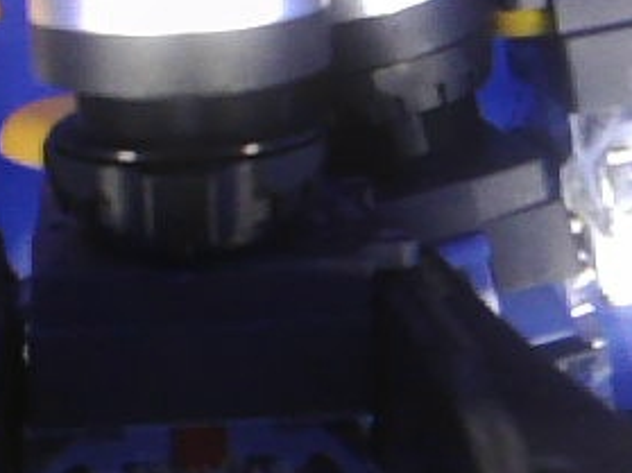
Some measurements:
Query: depth of the point at (277, 188)
(in millimetres)
Result: 108 mm.
Query: Let me know the depth of the point at (44, 449). (in millimetres)
Result: Close to 109 mm.
Query: please estimate depth for the point at (370, 322)
(in millimetres)
Result: Roughly 112 mm.
Query: Camera-to-point at (626, 225) range in millimetres?
Result: I'd say 141 mm.
Query: What's the depth to the point at (295, 444) in millimetres?
Result: Looks like 115 mm.
